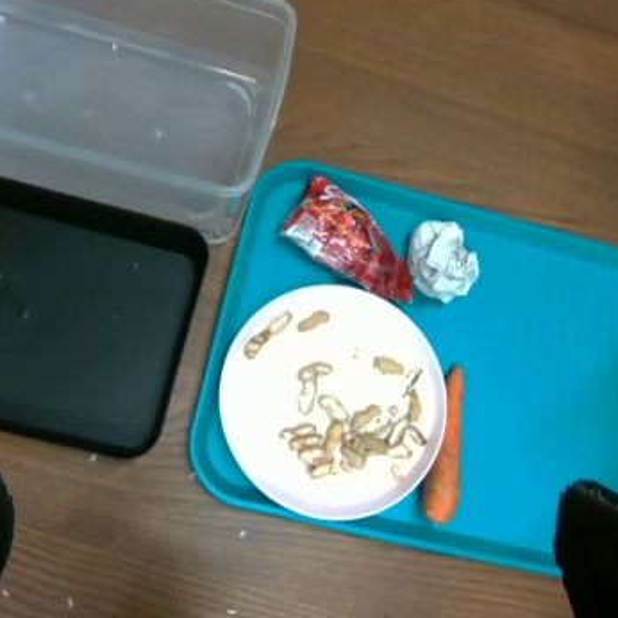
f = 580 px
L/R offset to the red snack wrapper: 3.7 centimeters right
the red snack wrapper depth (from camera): 50.9 centimeters
